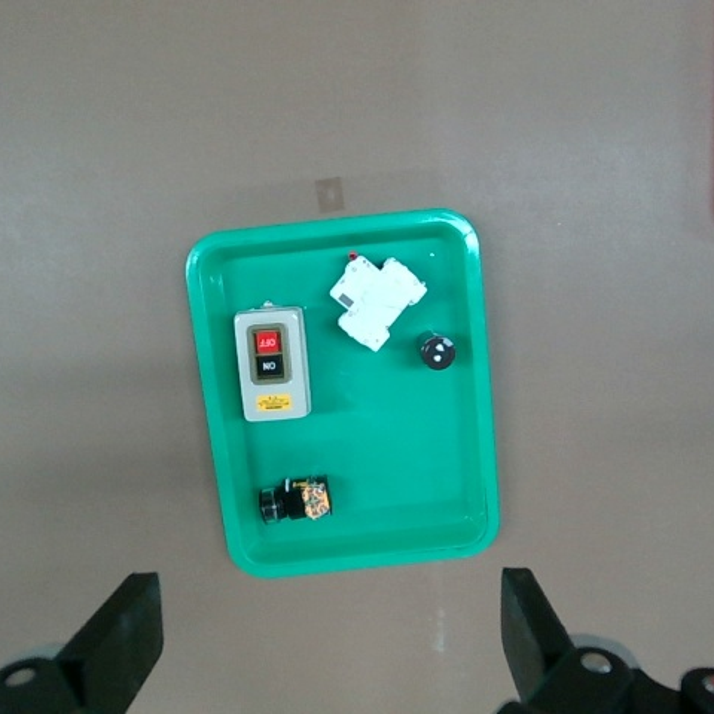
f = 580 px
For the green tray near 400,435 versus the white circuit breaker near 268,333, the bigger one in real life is the green tray.
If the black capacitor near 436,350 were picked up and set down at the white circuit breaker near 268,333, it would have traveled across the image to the left.
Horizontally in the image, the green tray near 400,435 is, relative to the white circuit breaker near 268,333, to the right.
